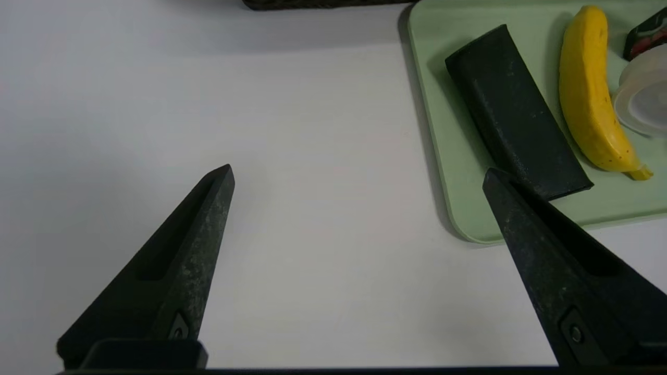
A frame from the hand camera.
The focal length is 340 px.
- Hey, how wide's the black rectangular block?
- It measures about 2.6 inches.
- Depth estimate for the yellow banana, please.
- Looks like 12.9 inches.
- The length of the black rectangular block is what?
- 6.6 inches or so.
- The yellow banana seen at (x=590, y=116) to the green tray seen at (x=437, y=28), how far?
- Around 7.1 inches.
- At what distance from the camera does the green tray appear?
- Approximately 14.5 inches.
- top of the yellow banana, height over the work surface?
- It reaches 1.7 inches.
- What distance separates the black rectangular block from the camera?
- Around 12.4 inches.
